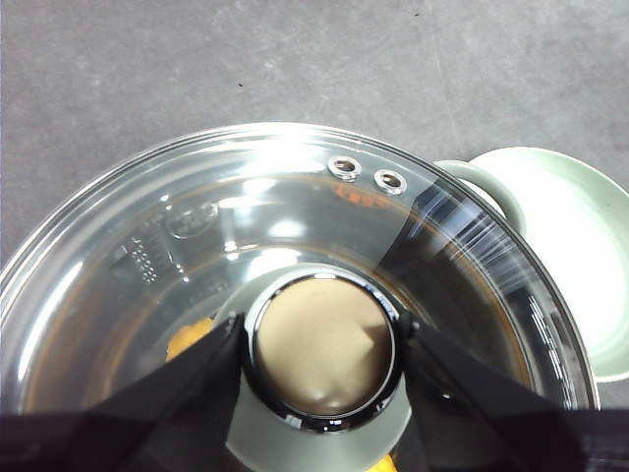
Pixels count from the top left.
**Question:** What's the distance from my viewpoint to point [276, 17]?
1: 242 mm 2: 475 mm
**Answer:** 2

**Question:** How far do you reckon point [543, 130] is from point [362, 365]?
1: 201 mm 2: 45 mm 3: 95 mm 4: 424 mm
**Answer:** 4

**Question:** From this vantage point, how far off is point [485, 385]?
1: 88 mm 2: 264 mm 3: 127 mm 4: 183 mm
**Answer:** 1

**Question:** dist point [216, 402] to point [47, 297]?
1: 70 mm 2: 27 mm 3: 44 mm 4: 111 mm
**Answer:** 4

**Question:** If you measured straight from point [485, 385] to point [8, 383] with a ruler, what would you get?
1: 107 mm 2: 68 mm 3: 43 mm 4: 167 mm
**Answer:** 4

